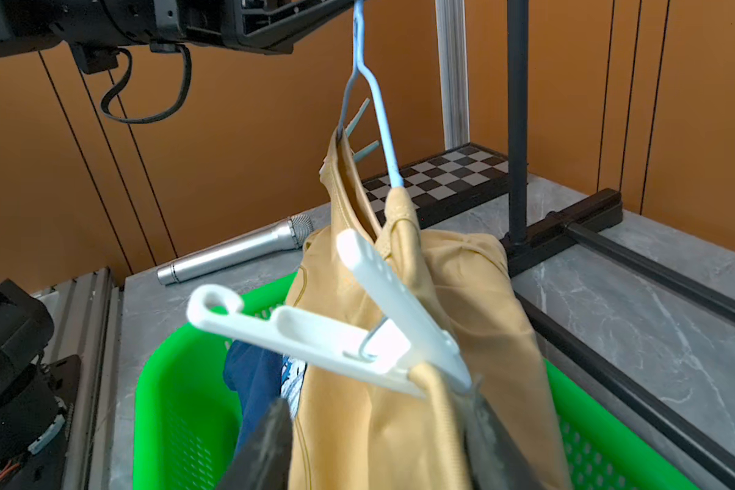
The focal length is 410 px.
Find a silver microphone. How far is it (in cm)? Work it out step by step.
Location: (284, 236)
Edge pixels: (160, 282), (311, 226)
Apparent size = √((311 - 160)² + (282 - 226)²) = 161 px
Real size ≈ 23.3 cm
Depth = focal length · real size / apparent size = 410 · 23.3 / 161 = 59.3 cm
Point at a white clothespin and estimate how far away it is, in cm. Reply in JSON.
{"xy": [426, 346], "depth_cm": 9.5}
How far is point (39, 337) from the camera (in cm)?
38.5
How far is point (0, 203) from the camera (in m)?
0.599
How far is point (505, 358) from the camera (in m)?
0.267
